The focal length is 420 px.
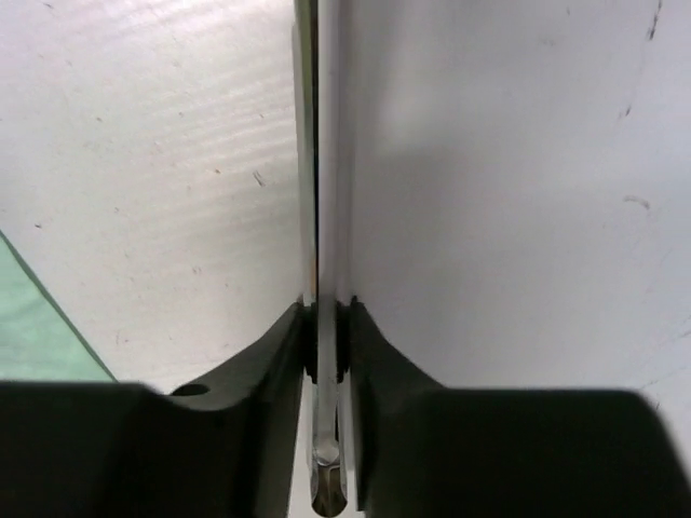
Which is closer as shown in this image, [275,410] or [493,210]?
[275,410]

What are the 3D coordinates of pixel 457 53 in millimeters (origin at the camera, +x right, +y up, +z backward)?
(28, 53, -104)

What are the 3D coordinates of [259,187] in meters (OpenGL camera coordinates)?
(-0.025, 0.023, -0.124)

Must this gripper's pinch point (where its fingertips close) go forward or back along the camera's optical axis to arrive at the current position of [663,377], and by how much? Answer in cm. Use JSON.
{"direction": "forward", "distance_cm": 1.9}

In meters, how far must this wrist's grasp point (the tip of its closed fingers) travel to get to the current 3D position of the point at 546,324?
0.079

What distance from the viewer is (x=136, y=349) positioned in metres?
0.159

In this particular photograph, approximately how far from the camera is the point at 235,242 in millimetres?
134

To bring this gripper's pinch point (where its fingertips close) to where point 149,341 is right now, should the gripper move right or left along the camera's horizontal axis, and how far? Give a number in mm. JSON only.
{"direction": "left", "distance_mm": 67}

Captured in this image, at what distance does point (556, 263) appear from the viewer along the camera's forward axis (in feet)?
0.453

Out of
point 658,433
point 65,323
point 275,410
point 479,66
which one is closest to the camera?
point 658,433

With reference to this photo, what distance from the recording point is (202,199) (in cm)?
12.5

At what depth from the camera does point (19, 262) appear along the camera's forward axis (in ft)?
0.452

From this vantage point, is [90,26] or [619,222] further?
[619,222]

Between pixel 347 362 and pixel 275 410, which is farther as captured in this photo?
pixel 347 362

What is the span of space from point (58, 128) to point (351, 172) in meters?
0.081

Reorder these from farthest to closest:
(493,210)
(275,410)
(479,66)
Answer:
1. (493,210)
2. (479,66)
3. (275,410)

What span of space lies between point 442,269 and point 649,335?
8.7 cm

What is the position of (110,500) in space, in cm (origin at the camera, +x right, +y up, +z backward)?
(-1.8, -1.8, -3.3)

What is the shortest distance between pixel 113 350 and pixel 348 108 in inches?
4.94

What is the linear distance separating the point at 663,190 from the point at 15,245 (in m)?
0.202

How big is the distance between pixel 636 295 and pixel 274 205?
0.417 feet

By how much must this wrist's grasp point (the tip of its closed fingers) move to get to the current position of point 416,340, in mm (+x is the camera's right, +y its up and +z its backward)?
(32, -11, -8)

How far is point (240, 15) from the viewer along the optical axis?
0.327 ft

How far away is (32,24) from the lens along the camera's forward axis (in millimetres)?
101

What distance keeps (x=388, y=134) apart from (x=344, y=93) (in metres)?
0.016

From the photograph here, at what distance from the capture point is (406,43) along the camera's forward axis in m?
0.103

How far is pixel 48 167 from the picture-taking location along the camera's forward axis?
0.120 metres
